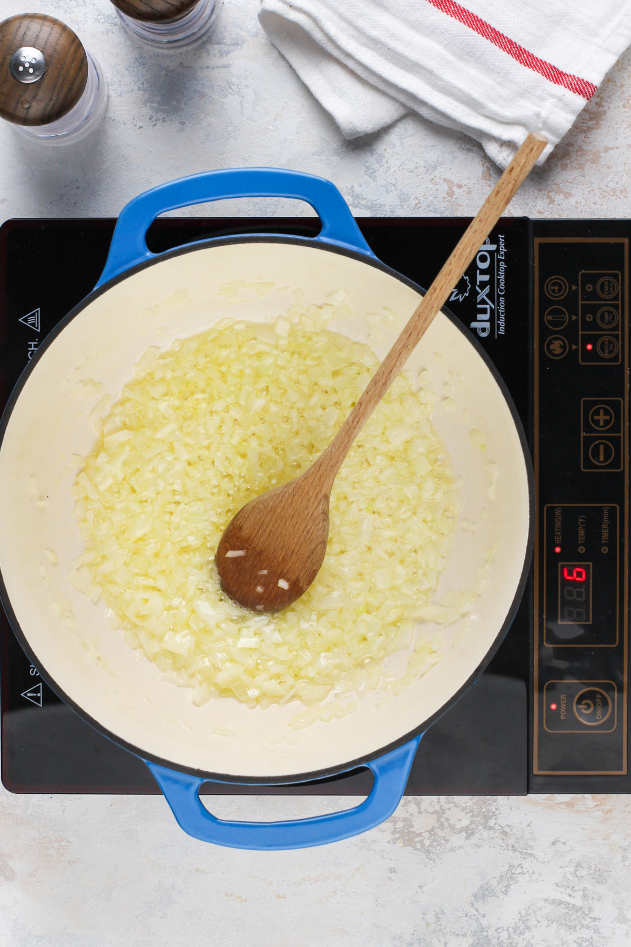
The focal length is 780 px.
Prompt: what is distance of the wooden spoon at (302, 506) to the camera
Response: 38.0 cm

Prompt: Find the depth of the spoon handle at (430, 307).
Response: 33.2 cm

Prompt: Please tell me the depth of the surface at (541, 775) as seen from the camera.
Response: 41.9 cm

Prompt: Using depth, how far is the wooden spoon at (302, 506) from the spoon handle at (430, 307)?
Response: 11.4 cm

